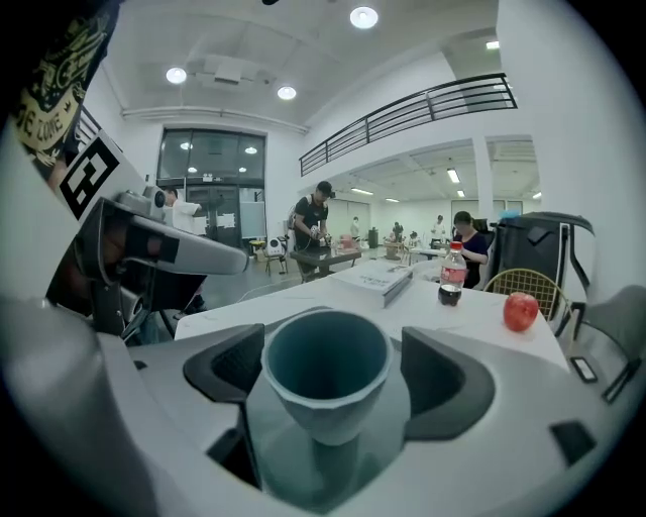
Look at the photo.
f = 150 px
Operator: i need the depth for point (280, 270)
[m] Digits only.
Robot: 3.5
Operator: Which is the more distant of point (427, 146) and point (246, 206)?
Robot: point (246, 206)
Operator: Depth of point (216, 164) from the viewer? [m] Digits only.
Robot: 3.9
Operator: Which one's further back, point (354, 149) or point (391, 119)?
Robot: point (354, 149)
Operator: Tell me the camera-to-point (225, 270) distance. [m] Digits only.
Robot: 0.1
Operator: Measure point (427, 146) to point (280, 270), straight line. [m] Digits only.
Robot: 3.9
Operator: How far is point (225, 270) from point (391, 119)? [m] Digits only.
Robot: 3.9
